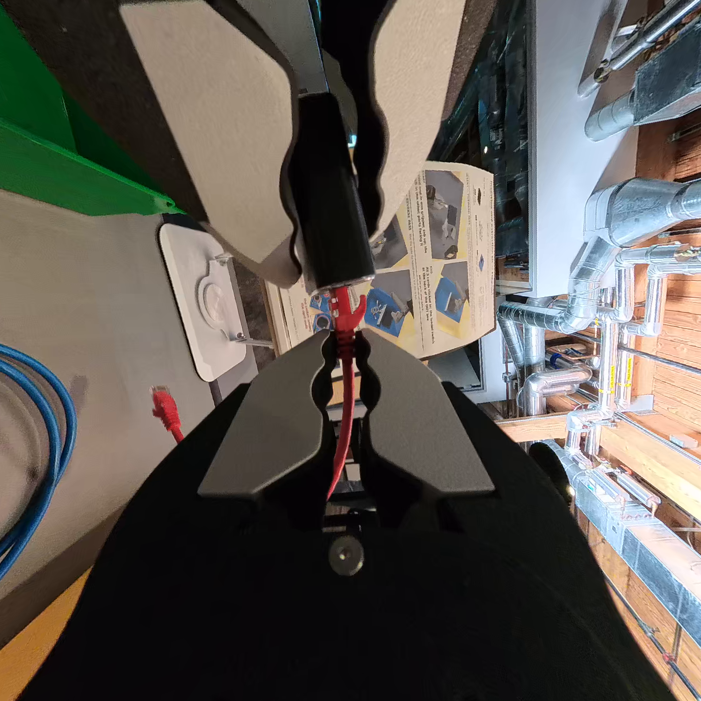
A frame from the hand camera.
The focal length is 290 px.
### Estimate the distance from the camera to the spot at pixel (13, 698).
15.3 cm.

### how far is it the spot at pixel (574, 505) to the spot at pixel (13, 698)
434.7 cm.

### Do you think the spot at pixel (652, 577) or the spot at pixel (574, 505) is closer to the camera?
The spot at pixel (652, 577).

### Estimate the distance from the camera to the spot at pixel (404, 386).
9.4 cm.

